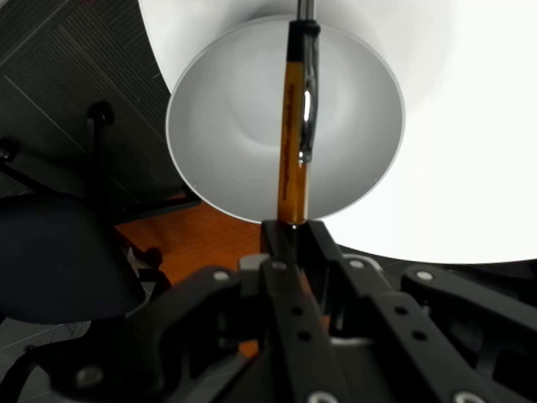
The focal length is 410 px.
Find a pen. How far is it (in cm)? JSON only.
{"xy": [293, 134], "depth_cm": 15.5}
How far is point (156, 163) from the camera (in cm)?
129.9
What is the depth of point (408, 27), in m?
0.306
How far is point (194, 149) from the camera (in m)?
0.343
